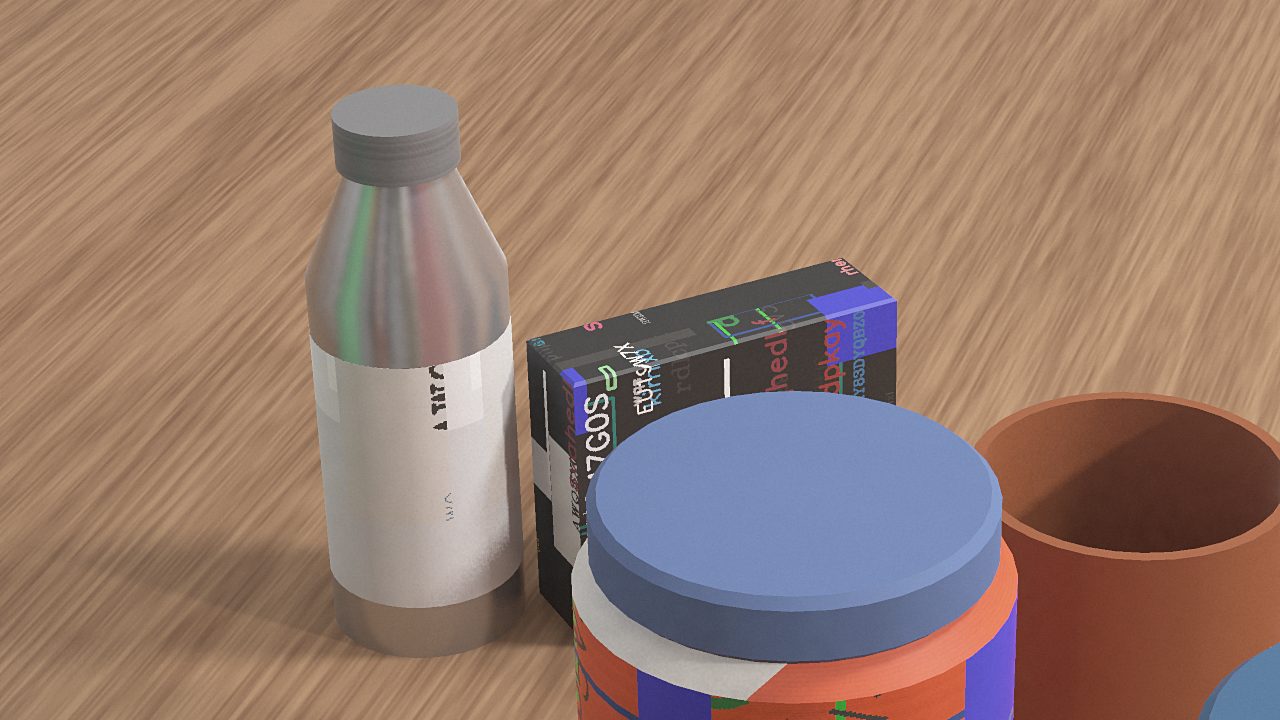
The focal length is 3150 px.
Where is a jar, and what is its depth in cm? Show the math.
Position in the image: (794, 568)
Endpoints: (577, 555), (1012, 555)
Size in pixels = 1012 - 577 = 435 px
Actual size ~ 8.6 cm
Depth = focal length * actual size / size in pixels = 3150 * 8.6 / 435 = 62.3 cm
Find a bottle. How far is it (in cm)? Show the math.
Position in the image: (414, 386)
Endpoints: (390, 85), (437, 656)
Size in pixels = sqrt((437 - 390)**2 + (656 - 85)**2) = 573 px
Actual size ~ 14.5 cm
Depth = focal length * actual size / size in pixels = 3150 * 14.5 / 573 = 79.7 cm
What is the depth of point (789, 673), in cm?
58.5
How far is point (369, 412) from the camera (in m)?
0.757
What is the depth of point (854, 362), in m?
0.792
